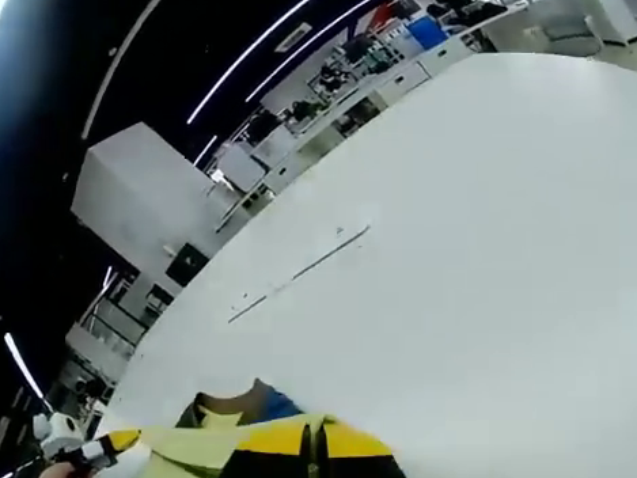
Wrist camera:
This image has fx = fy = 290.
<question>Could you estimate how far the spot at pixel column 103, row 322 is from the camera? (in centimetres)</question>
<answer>474.2 centimetres</answer>
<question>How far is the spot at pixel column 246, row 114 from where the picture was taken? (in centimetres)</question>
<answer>590.6 centimetres</answer>
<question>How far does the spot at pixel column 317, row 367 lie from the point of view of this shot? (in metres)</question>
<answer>0.207 metres</answer>
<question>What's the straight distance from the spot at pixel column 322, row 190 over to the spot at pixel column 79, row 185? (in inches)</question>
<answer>128.4 inches</answer>
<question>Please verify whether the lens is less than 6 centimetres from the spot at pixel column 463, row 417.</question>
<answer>nope</answer>
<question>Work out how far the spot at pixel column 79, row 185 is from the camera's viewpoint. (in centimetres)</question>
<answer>237.1 centimetres</answer>
